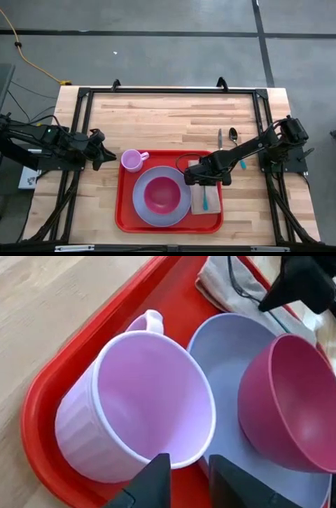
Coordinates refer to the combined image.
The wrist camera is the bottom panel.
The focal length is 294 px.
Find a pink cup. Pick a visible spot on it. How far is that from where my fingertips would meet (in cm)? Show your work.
Where the fingertips would meet: pixel (194, 469), depth: about 11.0 cm
Pink cup: pixel (139, 399), depth: about 24.3 cm
Ahead = object depth - fingertip depth = 24.3 - 11.0 = 13.3 cm
Right of the fingertips: about -3.3 cm
Down from the fingertips: about -3.5 cm
Total distance = sqrt(ahead^2 + right^2 + down^2) = sqrt(13.3^2 + (-3.3)^2 + (-3.5)^2) = 14.1 cm
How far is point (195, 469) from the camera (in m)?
0.292
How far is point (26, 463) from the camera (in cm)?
20.6
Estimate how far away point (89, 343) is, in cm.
24.5
